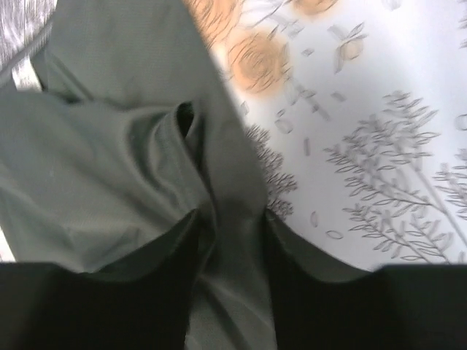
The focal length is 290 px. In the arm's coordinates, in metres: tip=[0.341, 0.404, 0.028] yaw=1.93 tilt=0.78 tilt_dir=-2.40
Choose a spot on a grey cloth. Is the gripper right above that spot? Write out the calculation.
Grey cloth: at (104, 168)
Spot straight below the gripper: (231, 215)
Offset right in the image ~ -0.073 m
Offset up in the image ~ 0.023 m
Image right, in the arm's axes = (cos(yaw), sin(yaw)) = (cos(1.93), sin(1.93)) = (-0.352, 0.936)
Image up, in the arm's axes = (-sin(yaw), cos(yaw)) = (-0.936, -0.352)
Move = offset right * image right + offset up * image up = -0.073 * (-0.352, 0.936) + 0.023 * (-0.936, -0.352) = (0.004, -0.076) m
New position = tip + move = (0.341, 0.404) + (0.004, -0.076) = (0.345, 0.328) m
Distance to move = sqrt(0.004**2 + (-0.076)**2) = 0.076 m
Lined up (within 0.02 m)? 0.076 >= 0.02, so no
